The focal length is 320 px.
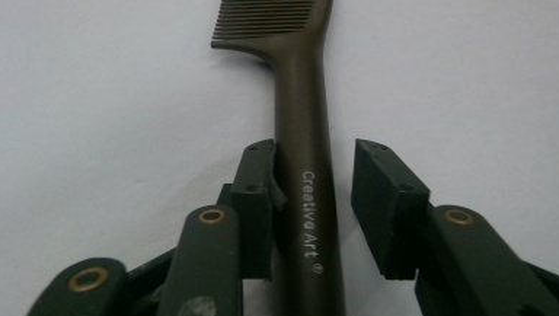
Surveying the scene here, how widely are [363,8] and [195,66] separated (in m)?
0.084

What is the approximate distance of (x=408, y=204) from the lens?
70mm

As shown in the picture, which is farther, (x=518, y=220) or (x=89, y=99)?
(x=89, y=99)

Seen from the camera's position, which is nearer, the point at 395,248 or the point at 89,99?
the point at 395,248

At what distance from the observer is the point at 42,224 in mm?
104

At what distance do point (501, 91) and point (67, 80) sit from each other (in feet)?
0.589

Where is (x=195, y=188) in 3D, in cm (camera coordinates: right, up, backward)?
(-2.9, -1.1, -11.1)

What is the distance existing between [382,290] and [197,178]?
0.071 m

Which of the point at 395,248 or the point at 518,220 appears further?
the point at 518,220

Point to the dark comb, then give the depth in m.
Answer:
[303, 169], 0.087 m

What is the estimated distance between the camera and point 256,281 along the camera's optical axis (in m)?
0.092

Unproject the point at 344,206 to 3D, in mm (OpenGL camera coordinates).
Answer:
(20, -15, -100)

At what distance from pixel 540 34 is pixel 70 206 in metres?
0.208

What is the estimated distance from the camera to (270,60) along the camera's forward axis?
11.5 centimetres

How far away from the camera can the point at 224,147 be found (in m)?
0.118

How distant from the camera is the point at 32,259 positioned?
0.327 ft

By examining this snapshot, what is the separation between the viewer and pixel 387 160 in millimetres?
81

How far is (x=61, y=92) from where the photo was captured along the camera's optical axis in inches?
5.04
